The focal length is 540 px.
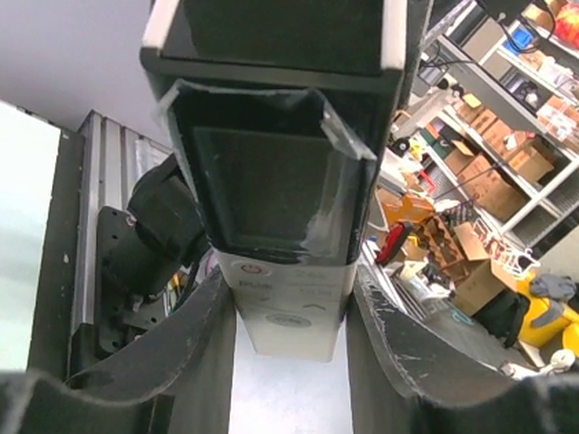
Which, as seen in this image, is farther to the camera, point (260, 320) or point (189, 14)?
point (260, 320)

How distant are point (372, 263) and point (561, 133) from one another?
139.19 inches

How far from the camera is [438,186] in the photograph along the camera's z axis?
4240mm

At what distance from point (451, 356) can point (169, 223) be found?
0.406 metres

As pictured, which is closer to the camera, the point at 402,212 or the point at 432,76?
the point at 432,76

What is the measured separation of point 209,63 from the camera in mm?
63

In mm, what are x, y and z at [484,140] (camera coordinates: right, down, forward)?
(1535, -600, 4159)

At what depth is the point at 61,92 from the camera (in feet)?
2.369

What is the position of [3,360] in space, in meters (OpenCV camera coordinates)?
(-0.213, 0.107, 0.408)

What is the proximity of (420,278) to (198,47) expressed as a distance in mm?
3232

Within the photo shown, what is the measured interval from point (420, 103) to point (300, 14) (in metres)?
1.441

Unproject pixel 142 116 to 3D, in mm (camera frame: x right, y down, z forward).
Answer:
(-214, -147, 777)

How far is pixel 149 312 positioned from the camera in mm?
528

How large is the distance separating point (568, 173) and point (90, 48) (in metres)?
3.946

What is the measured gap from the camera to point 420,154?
423.4 centimetres

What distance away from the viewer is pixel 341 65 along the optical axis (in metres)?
0.063

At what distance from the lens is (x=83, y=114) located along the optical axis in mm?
751

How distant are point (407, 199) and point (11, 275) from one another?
3160 millimetres

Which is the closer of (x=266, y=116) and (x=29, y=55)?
(x=266, y=116)

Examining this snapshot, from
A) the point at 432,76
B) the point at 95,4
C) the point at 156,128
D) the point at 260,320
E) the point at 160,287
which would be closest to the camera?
the point at 260,320

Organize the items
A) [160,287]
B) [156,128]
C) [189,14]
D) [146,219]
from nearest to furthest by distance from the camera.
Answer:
[189,14] < [146,219] < [160,287] < [156,128]

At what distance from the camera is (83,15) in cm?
66.6

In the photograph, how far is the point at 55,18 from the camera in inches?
25.96
